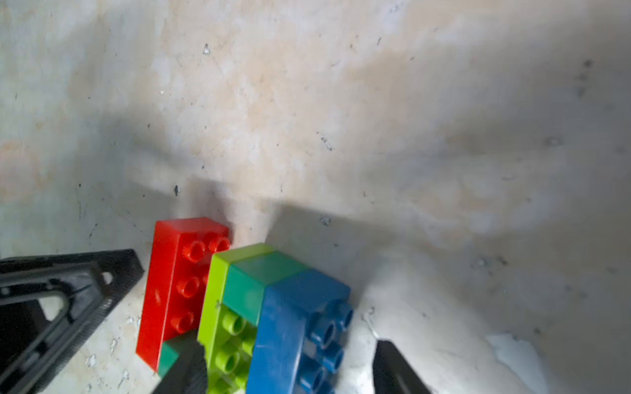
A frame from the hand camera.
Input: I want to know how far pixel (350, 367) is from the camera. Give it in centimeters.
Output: 13.9cm.
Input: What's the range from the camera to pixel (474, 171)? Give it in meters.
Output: 0.116m.
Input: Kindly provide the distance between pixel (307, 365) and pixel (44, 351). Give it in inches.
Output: 4.0in.
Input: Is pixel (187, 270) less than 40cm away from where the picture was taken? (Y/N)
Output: Y.
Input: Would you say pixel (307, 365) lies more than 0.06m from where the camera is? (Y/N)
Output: Y.
